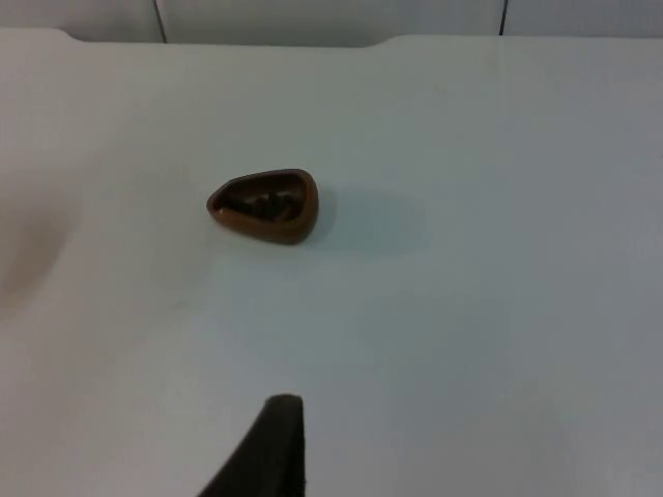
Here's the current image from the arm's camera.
Compute the depth of pixel (170,263) in camera coordinates.
[A] 523 millimetres [B] 772 millimetres [C] 1139 millimetres [D] 354 millimetres
-> [A]
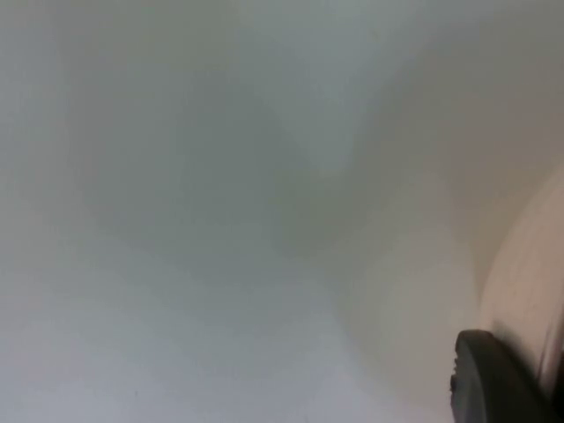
Compute the depth of pixel (489,116) in camera coordinates.
[A] 158 millimetres [B] 84 millimetres [C] 45 millimetres
-> [A]
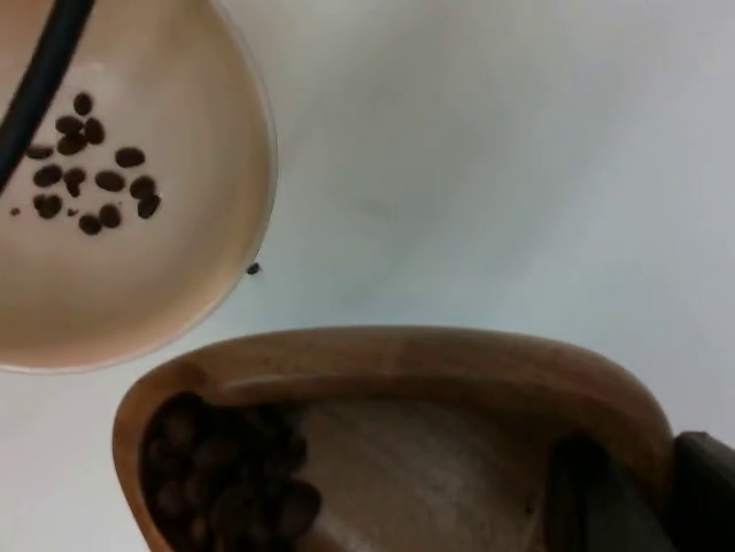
Compute the depth of pixel (278,142) in camera coordinates.
[A] 686 millimetres [B] 341 millimetres
-> [B]
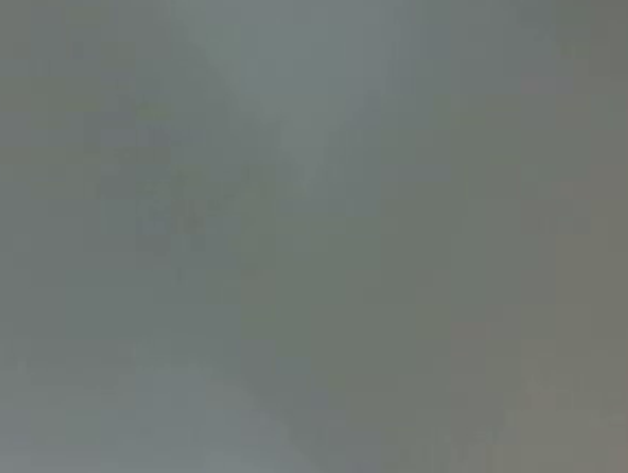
Compute the depth of pixel (556,303) in camera coordinates.
[A] 210 millimetres [B] 301 millimetres
-> [A]
